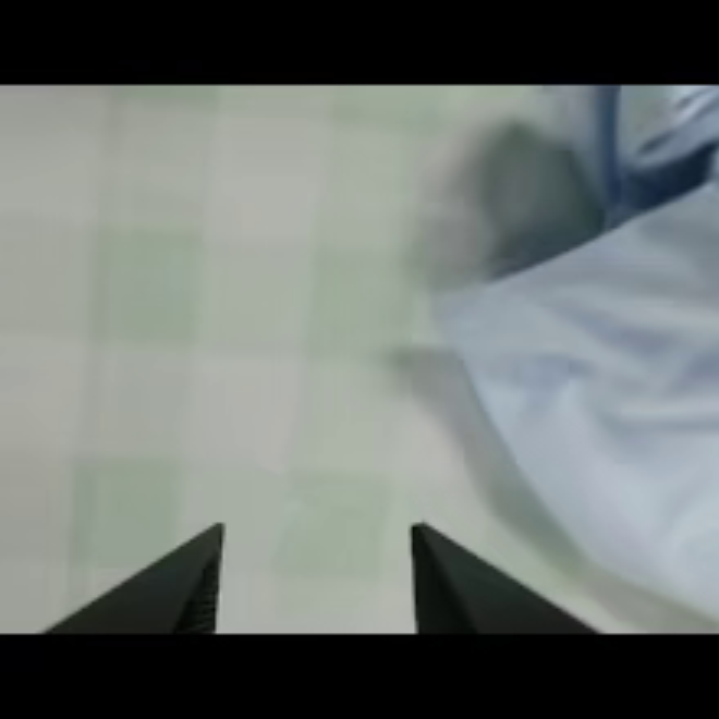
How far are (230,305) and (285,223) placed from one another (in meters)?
0.037

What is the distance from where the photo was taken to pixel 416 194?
0.940 ft

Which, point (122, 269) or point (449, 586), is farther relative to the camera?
point (122, 269)

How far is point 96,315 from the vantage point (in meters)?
0.277

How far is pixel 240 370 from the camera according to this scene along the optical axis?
0.287 meters

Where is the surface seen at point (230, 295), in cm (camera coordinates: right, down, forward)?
(-4.9, -2.4, 28.2)

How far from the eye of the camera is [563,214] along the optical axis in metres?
0.296

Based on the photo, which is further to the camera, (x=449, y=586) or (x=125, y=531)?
(x=125, y=531)

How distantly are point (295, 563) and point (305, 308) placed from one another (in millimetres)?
102

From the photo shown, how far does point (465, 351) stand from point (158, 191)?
131mm

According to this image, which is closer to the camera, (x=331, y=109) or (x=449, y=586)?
(x=449, y=586)

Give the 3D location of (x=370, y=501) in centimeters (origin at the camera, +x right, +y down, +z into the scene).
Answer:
(0.5, 5.7, 29.8)

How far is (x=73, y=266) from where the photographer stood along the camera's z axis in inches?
10.76

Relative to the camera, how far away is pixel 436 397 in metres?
0.298

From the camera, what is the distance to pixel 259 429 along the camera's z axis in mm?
290

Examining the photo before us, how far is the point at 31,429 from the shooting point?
278 millimetres

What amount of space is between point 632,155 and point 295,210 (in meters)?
0.128

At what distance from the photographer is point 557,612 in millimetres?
141

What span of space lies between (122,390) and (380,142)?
0.134m

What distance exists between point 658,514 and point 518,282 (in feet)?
0.366

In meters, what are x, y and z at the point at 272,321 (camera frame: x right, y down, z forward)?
(-0.033, -0.014, 0.286)
